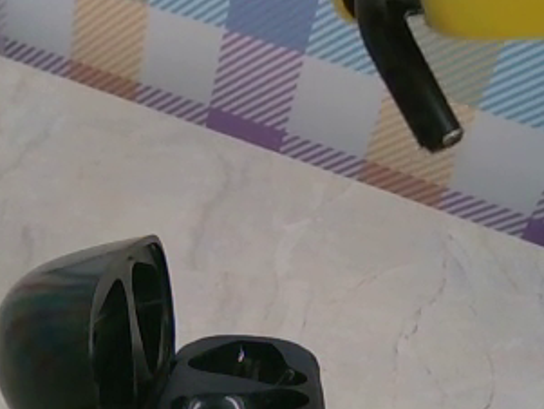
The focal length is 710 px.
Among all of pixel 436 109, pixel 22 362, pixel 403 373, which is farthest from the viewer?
pixel 403 373

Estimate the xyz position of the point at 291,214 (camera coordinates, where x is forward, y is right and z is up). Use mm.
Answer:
(608, 16, -9)

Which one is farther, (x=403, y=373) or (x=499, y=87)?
(x=499, y=87)

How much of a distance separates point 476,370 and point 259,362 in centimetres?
43.0

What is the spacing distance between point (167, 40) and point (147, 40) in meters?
0.024

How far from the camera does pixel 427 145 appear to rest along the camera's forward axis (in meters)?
0.097

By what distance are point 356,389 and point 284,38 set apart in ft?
1.297

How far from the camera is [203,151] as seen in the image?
2.181 feet

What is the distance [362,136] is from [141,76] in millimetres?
254

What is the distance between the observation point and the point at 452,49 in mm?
678

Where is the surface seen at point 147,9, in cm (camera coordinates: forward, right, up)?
(75.4, -13.3, 20.7)

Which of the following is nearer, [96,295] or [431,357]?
[96,295]

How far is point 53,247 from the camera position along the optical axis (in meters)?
0.500

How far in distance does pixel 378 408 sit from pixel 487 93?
0.362 m

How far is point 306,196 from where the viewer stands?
63.7 cm

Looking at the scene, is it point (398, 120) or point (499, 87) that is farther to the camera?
point (398, 120)

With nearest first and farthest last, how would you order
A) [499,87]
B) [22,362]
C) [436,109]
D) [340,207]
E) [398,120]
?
[22,362], [436,109], [340,207], [499,87], [398,120]

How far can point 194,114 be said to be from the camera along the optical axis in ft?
2.605

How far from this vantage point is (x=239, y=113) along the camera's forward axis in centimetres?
77.5

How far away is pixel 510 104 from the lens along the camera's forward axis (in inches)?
26.89

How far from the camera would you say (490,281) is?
588 mm

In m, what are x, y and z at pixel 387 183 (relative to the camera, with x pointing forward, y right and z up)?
(0.759, 0.121, 0.022)

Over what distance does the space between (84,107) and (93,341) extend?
650 mm
